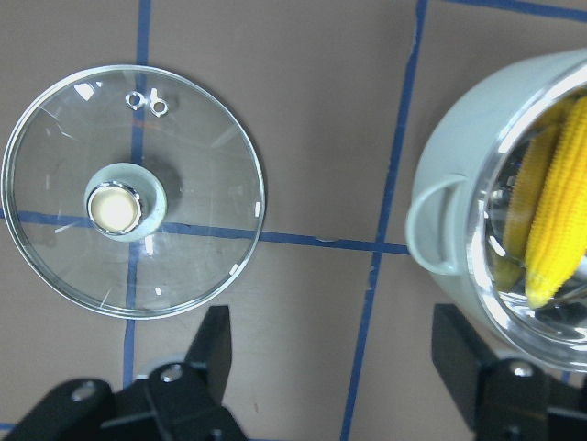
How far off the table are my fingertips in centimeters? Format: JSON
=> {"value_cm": 26.1}
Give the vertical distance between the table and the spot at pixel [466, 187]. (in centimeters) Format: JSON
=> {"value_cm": 12.6}
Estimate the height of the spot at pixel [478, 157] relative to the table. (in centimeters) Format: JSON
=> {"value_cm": 12.4}
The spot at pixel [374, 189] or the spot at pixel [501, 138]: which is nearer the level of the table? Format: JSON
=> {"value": "spot at pixel [374, 189]"}
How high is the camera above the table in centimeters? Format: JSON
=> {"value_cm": 40.6}
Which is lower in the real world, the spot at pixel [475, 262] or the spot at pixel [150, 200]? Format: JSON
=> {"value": "spot at pixel [150, 200]"}
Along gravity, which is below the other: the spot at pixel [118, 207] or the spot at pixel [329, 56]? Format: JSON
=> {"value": "spot at pixel [329, 56]"}
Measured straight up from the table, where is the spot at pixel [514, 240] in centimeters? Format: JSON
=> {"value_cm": 4.3}
